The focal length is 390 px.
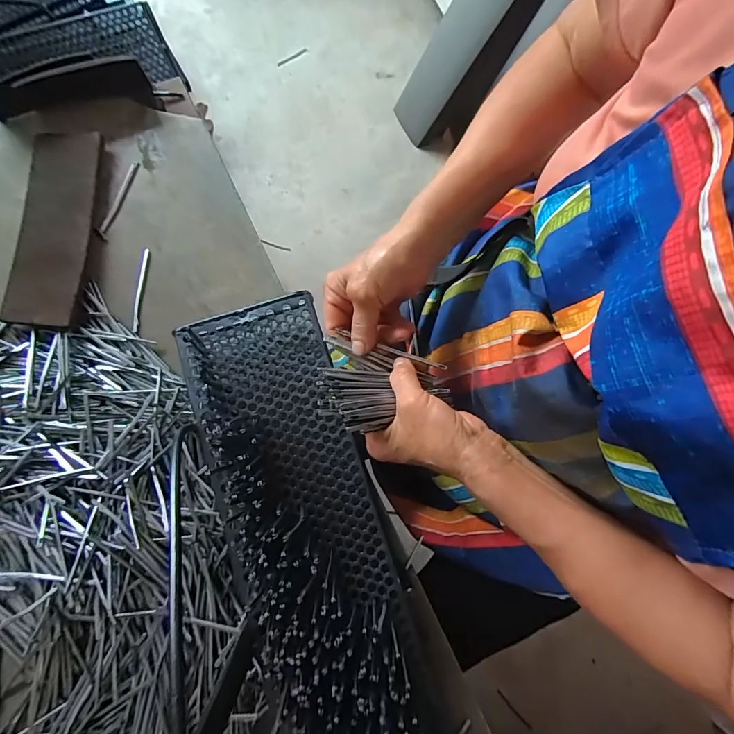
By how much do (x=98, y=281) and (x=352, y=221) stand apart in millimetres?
722

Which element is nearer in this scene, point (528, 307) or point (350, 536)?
point (528, 307)

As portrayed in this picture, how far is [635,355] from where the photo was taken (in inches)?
6.99

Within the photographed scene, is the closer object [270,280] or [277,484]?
[277,484]

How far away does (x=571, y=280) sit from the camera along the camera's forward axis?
227mm

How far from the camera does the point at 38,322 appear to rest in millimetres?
442

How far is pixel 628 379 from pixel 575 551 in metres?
0.159

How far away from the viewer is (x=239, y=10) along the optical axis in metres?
1.133

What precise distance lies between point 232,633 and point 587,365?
415 millimetres

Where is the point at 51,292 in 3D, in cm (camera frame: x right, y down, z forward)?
(-36.5, -8.7, 44.8)

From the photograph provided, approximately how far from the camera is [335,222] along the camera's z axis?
3.472 feet

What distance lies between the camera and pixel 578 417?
267 mm

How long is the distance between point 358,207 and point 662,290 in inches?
39.76

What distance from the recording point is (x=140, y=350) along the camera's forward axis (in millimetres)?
462

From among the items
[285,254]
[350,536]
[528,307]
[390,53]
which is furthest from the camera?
[390,53]

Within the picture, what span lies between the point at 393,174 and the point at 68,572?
3.588 ft

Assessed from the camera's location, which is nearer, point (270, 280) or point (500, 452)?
point (500, 452)

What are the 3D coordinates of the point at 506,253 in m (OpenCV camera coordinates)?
(0.119, -0.098, 0.331)

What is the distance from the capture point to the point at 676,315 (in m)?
0.163

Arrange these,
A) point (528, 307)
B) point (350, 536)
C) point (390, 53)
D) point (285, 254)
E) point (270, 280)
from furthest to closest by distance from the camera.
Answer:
1. point (390, 53)
2. point (285, 254)
3. point (270, 280)
4. point (350, 536)
5. point (528, 307)

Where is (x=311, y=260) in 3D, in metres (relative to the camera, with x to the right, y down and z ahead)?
(-0.152, -0.291, 1.050)

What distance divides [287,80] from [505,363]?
1.204 meters

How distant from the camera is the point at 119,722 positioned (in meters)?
0.396
